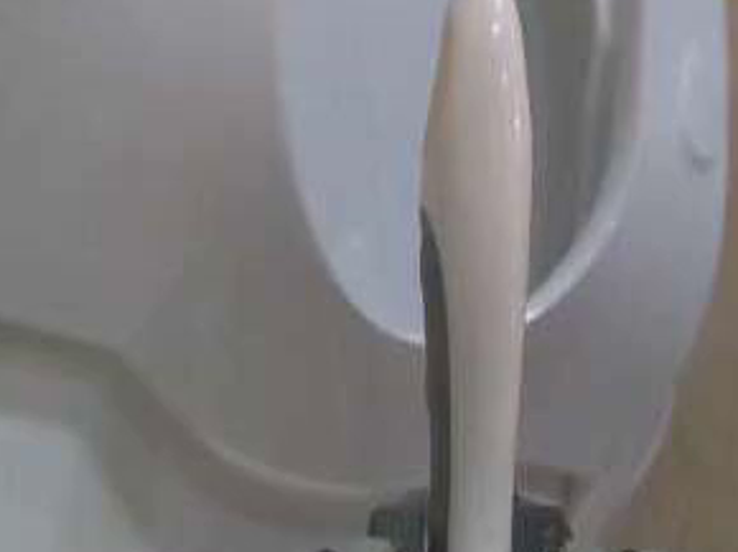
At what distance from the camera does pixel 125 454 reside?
339mm

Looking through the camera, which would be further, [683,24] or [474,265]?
[683,24]

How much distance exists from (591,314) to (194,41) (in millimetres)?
224

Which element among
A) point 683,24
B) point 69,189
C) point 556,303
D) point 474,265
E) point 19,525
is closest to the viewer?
point 474,265

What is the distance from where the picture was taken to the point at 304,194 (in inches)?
12.61

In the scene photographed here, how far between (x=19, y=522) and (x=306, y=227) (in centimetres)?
13.3

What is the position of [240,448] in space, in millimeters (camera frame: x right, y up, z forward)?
(-54, -56, 363)

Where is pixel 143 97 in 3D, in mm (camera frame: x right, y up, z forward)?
(-76, 45, 289)

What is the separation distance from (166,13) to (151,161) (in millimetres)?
38

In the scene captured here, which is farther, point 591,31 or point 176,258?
point 591,31

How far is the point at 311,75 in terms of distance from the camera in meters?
0.423

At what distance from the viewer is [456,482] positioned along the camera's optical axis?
16.4 cm

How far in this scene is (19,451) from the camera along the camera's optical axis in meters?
0.314

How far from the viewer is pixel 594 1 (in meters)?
0.464

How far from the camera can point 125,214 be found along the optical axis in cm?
29.8

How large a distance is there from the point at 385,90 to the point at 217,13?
160mm

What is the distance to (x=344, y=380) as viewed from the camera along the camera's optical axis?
1.189 ft

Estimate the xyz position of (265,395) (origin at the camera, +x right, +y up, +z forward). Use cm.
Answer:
(-4.3, -3.8, 35.4)

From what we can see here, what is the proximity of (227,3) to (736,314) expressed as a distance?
2.058 ft

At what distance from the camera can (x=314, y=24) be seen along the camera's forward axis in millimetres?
425

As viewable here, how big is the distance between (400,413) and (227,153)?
5.10 inches

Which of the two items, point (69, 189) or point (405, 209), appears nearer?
point (69, 189)

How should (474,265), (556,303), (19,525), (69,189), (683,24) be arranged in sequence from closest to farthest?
(474,265) < (69,189) < (19,525) < (556,303) < (683,24)
